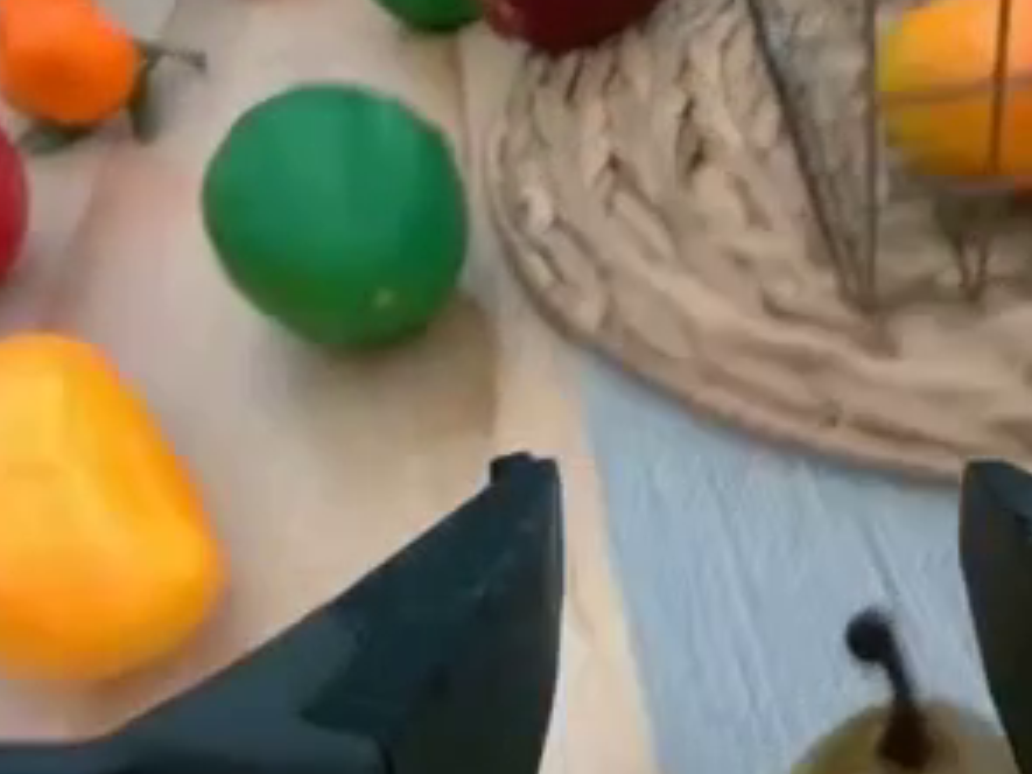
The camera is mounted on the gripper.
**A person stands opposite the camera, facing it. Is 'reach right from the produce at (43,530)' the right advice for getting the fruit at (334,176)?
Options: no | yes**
no

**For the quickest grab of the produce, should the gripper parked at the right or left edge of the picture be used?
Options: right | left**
left

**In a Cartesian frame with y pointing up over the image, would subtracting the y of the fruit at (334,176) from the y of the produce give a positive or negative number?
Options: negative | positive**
negative

